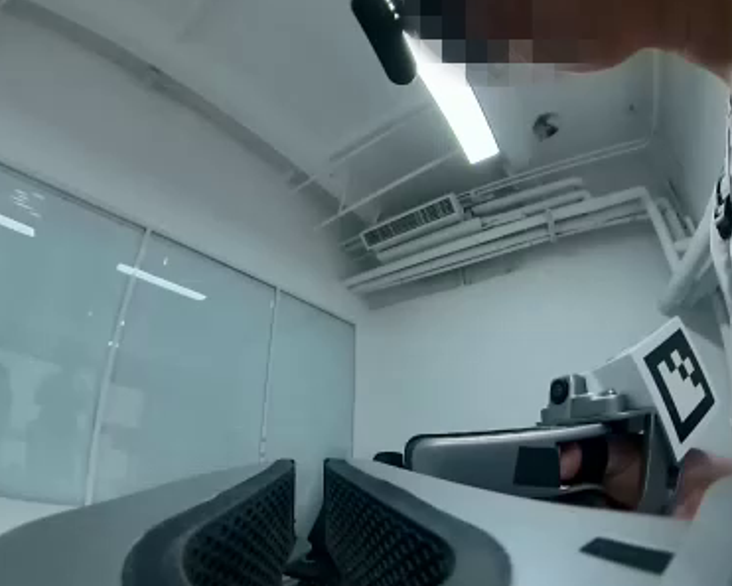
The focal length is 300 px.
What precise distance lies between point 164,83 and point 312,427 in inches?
114.47

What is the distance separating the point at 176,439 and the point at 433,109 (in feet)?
8.715

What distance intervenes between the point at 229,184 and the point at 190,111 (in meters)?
0.660

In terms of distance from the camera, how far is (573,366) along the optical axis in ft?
6.989

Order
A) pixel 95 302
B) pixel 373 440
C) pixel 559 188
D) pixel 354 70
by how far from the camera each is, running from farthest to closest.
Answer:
pixel 373 440 → pixel 559 188 → pixel 354 70 → pixel 95 302

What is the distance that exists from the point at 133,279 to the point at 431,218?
7.559ft

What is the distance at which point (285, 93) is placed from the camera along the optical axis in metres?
1.788

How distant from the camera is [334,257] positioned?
2.928 m

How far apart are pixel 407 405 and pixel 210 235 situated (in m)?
2.158

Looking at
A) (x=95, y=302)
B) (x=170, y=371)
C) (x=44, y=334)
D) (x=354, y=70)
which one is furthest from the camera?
(x=354, y=70)

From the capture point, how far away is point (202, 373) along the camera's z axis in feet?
5.160

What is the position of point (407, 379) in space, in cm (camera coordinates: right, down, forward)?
(39.5, 79.4, 270.5)

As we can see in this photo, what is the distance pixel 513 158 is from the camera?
220.3 centimetres

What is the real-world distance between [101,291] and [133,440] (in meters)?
0.820

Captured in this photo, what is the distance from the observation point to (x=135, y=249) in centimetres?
136.2

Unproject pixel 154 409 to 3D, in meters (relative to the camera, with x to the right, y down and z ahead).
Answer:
(-1.124, 0.632, 1.277)

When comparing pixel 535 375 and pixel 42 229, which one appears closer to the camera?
pixel 42 229

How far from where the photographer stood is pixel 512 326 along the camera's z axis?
247.7 centimetres

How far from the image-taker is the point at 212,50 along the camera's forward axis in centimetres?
144.6

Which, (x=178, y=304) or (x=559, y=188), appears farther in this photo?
(x=559, y=188)

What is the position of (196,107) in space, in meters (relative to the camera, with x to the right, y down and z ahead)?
(-1.229, -1.463, 1.854)

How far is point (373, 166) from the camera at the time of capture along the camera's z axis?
7.983 ft

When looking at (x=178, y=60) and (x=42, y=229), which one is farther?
(x=178, y=60)
